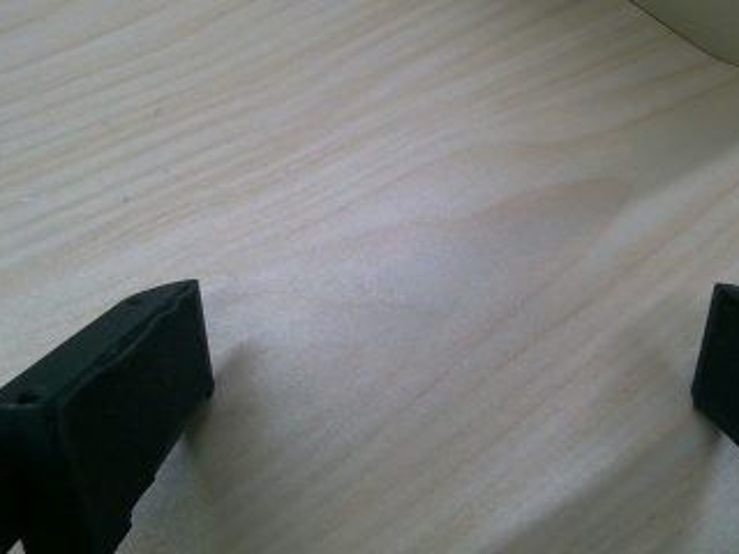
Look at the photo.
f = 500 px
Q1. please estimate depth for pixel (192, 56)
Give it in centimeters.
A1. 14.1

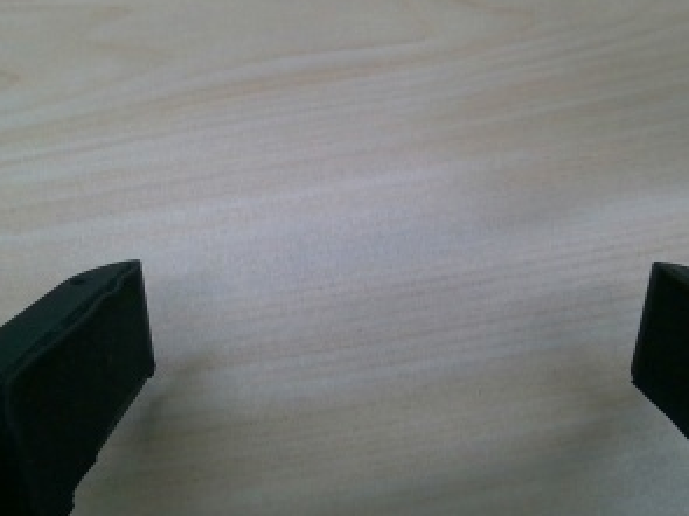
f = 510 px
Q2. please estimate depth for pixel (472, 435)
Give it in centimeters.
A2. 9.9

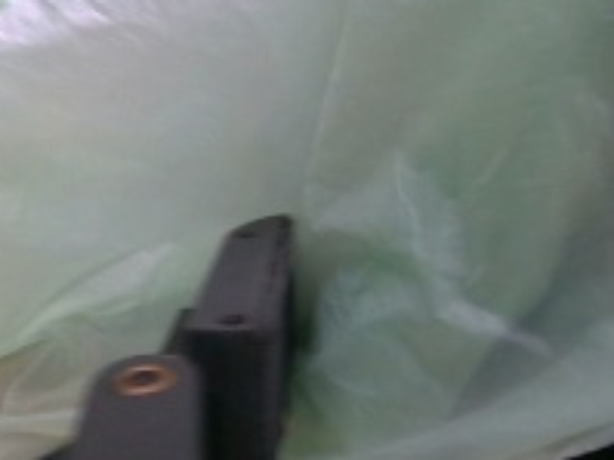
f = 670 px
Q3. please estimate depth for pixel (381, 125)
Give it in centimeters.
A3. 9.3

